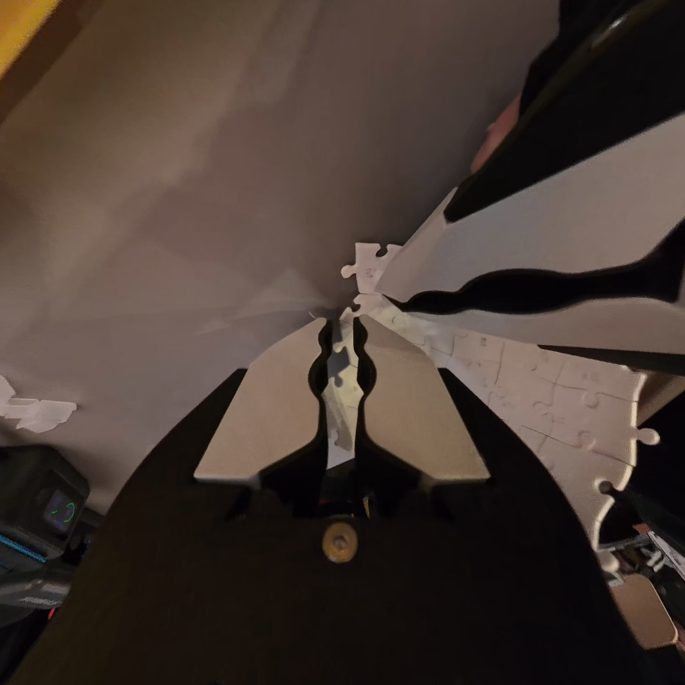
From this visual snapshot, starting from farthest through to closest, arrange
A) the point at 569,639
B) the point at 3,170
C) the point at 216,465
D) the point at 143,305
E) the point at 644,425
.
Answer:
1. the point at 644,425
2. the point at 143,305
3. the point at 3,170
4. the point at 216,465
5. the point at 569,639

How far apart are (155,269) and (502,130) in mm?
131

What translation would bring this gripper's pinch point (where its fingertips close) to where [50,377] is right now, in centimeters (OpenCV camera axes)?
(-16.1, 3.0, 1.6)

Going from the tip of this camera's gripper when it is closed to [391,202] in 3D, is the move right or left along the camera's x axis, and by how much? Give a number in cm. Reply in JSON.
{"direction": "right", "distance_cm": 2.0}

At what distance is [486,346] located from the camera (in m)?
0.151

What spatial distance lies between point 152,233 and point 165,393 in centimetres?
9.8

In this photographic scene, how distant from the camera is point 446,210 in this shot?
0.233ft

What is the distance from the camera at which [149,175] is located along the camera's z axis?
9.7 centimetres

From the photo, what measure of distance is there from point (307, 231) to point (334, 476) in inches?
12.28

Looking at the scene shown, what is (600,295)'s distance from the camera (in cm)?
6.9

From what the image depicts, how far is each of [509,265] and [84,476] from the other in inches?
12.65

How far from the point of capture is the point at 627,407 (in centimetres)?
10.9

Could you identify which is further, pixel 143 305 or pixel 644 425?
pixel 644 425

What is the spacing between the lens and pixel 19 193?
9.5cm

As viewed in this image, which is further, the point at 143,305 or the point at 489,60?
the point at 143,305

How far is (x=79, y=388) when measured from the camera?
168 mm

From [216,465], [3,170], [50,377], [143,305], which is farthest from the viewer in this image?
[50,377]

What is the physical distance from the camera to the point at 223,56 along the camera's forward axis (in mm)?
81

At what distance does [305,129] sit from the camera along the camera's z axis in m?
0.095

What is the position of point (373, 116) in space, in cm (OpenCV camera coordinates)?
(1.0, -7.6, 9.6)

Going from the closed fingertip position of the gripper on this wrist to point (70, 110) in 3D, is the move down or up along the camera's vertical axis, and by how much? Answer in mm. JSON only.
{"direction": "up", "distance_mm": 57}

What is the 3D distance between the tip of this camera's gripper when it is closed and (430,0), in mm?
109

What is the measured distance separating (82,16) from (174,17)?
0.022 m

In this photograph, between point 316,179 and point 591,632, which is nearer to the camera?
point 591,632

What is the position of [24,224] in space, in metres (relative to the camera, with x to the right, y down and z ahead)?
(-0.112, -0.041, 0.101)

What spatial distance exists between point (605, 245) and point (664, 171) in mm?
15

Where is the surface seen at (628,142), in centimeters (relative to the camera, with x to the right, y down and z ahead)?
(4.2, -3.0, 4.3)
